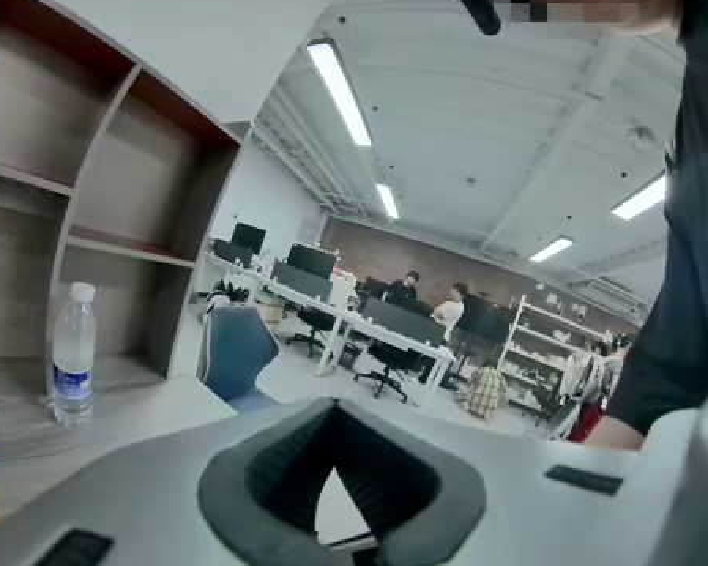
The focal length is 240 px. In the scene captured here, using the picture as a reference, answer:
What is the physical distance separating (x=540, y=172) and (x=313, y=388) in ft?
9.74

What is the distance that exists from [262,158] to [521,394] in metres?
6.04

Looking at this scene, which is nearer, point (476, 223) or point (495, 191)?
point (495, 191)

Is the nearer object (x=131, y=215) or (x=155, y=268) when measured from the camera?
(x=131, y=215)

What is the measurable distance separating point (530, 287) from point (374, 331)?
11.662 ft

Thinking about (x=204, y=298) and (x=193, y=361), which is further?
(x=204, y=298)

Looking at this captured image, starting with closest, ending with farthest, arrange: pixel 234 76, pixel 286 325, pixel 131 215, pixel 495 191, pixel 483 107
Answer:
1. pixel 131 215
2. pixel 234 76
3. pixel 483 107
4. pixel 495 191
5. pixel 286 325

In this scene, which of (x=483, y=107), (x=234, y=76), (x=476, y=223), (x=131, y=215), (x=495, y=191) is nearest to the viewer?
(x=131, y=215)

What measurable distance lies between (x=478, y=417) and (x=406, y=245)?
3.07 metres

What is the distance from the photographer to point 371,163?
315.2cm

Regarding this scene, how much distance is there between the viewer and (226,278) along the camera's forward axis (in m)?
3.29

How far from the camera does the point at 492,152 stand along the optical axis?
2153 millimetres

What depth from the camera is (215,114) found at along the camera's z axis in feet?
1.43

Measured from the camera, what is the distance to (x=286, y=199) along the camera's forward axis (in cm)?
402.6

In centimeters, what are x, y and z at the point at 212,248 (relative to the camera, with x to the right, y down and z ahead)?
(-199.0, -50.2, 299.2)

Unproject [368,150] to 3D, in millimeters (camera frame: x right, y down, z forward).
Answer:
(211, -1766, 2950)

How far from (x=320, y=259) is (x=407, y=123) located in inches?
68.42

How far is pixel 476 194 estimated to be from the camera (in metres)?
3.07

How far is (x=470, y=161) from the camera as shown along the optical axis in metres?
2.46

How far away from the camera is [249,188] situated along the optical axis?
10.913 ft

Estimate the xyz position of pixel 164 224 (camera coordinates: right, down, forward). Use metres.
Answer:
(-0.417, -0.134, 0.428)

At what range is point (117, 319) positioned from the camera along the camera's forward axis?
1.239 feet

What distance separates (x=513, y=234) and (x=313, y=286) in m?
3.44
